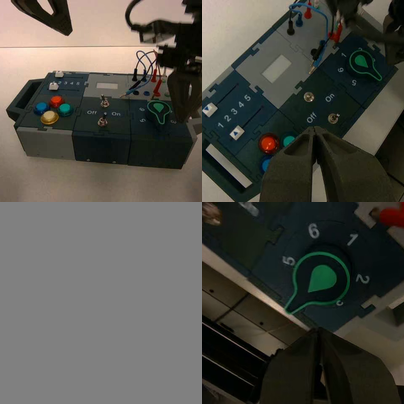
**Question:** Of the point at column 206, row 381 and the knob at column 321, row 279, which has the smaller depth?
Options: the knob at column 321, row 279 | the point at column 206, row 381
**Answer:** the knob at column 321, row 279

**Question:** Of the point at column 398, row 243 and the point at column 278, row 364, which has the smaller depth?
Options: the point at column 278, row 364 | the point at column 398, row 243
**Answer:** the point at column 278, row 364

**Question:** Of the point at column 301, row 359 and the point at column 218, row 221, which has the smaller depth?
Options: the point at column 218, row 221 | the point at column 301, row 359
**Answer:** the point at column 301, row 359

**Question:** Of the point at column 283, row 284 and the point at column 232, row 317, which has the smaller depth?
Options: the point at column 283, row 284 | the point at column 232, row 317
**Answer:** the point at column 283, row 284

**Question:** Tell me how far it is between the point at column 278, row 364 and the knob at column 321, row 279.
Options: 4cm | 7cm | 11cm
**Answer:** 7cm

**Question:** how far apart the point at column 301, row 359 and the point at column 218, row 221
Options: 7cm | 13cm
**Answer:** 13cm

